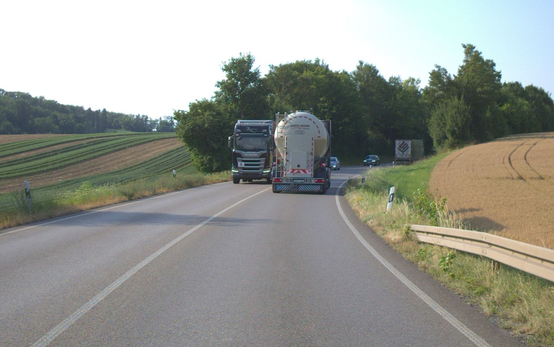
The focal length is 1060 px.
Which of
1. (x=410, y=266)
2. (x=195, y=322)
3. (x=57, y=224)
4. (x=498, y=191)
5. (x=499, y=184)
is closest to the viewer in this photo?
(x=195, y=322)

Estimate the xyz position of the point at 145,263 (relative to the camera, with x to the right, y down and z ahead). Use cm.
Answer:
(-195, 132, 1573)

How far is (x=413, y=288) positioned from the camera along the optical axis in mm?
13236

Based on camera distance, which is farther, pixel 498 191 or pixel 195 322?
pixel 498 191

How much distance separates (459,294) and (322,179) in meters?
35.5

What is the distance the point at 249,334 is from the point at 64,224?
1595 cm

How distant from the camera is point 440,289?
1329 centimetres

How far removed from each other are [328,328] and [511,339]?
1662 millimetres

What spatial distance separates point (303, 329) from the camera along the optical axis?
9.78 meters

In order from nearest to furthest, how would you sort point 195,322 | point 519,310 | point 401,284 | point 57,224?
point 195,322
point 519,310
point 401,284
point 57,224

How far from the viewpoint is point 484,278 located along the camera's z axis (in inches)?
544

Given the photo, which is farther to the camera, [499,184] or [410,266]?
[499,184]

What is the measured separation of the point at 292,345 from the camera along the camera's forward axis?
29.2ft

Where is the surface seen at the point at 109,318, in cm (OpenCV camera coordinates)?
(-162, 139, 1022)

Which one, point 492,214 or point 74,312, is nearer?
point 74,312

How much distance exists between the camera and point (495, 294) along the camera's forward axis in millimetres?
12797

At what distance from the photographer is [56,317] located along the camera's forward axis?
10.3m

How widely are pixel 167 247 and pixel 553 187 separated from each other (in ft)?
174

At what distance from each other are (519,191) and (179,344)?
59.8 m

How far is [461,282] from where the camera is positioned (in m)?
13.9

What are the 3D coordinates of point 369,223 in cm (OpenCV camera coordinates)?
(234, 124, 2690)

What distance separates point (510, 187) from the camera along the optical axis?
69.0 meters

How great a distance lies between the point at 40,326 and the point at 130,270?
4940 millimetres
